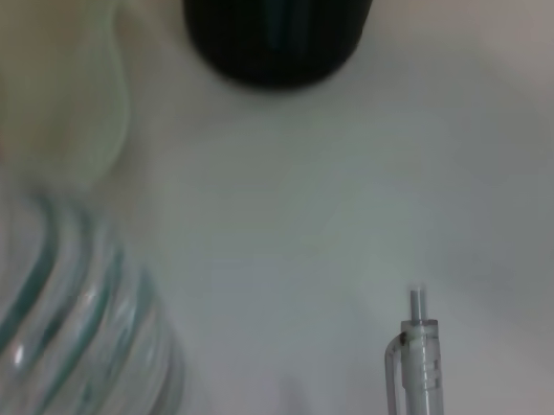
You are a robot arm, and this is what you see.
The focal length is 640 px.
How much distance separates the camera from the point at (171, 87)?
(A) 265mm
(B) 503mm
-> A
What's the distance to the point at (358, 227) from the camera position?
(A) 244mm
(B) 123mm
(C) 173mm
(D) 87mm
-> A
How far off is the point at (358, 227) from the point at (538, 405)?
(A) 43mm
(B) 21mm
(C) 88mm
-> C
